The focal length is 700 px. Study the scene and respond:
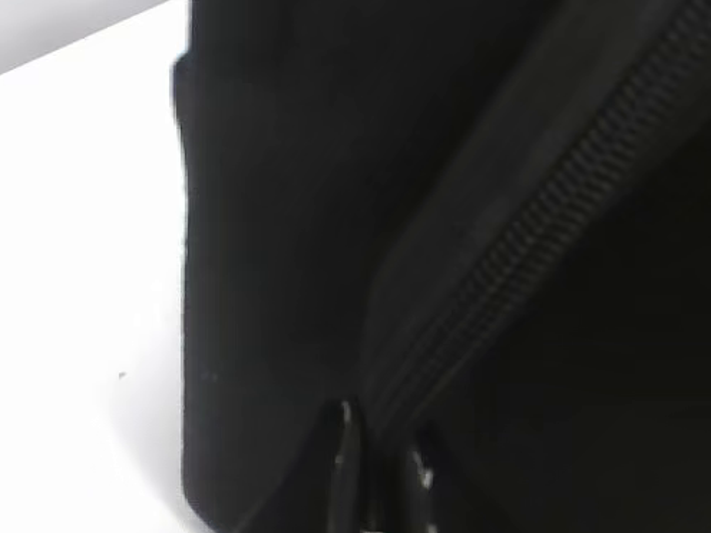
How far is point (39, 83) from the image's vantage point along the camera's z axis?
0.913ft

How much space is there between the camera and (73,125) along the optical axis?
26.8 centimetres

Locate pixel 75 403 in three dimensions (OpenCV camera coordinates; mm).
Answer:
(-80, 39, 202)

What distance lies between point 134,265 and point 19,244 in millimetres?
37

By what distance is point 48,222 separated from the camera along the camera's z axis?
23.9cm

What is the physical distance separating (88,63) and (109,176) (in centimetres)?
6.2

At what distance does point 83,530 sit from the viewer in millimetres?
181

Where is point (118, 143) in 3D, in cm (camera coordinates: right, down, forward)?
(-8.9, -4.6, 26.6)

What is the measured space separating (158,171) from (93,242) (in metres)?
0.04

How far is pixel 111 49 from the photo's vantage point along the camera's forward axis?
29.4 centimetres

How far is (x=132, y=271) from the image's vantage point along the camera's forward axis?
0.762ft

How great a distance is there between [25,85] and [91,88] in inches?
0.95

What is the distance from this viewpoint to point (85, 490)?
187 mm

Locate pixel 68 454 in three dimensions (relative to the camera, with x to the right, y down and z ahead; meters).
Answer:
(-0.078, 0.051, 0.193)

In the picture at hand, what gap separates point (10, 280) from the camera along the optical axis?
22.4 cm

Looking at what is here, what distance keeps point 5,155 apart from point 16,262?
49 mm

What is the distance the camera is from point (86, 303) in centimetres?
22.3
